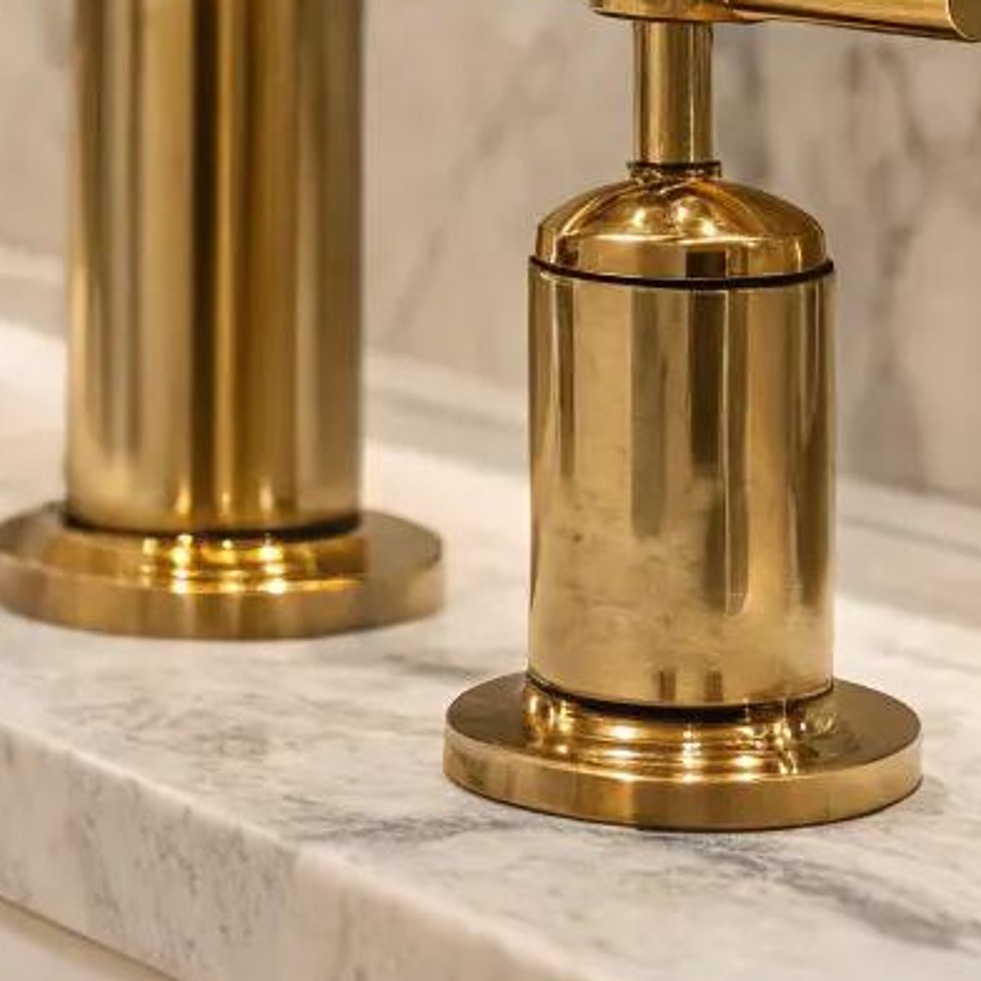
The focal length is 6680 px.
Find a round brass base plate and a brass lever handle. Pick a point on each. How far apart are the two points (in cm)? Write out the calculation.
Round brass base plate: at (684, 759), depth: about 75.4 cm
Brass lever handle: at (684, 361), depth: about 75.2 cm
Gap across the image: about 4.5 cm
Depth gap = 75.4 - 75.2 = 0.2 cm
Total distance = sqrt(gap across the image^2 + depth gap^2) = sqrt(4.5^2 + 0.2^2) = 4.5 cm
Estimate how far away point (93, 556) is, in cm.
84.3
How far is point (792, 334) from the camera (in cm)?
75.5
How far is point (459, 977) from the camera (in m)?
0.71
